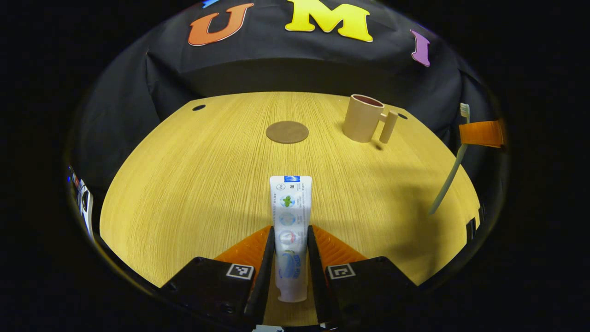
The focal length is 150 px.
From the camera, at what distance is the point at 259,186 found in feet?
0.66

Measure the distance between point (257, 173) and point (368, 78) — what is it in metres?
0.62

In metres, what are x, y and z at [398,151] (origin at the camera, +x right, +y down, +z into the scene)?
(0.245, -0.050, 0.277)

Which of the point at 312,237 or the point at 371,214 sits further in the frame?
the point at 371,214

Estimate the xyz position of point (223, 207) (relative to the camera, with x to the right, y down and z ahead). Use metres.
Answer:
(-0.092, 0.056, 0.174)

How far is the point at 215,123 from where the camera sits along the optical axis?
32.5cm

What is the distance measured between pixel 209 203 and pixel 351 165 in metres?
0.23

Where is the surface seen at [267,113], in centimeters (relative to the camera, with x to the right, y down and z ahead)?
(-7.1, -17.4, 36.7)

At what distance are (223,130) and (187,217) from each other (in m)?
0.23

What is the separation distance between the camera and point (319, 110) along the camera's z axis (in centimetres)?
39.0

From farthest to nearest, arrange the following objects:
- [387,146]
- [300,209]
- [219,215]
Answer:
[387,146]
[219,215]
[300,209]

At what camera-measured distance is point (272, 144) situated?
271 mm

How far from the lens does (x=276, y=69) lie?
429mm

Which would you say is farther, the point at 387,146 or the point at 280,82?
the point at 280,82

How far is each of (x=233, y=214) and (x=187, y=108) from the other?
54.7cm

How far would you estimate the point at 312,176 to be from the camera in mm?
220

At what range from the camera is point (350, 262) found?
0.07 meters

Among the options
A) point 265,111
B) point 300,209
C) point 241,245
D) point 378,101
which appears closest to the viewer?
point 241,245

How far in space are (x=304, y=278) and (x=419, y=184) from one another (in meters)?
0.27

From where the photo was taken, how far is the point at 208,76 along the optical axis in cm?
40.7

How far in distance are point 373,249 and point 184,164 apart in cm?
33.7

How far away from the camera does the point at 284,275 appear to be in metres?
0.11

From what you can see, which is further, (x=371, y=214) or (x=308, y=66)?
(x=308, y=66)
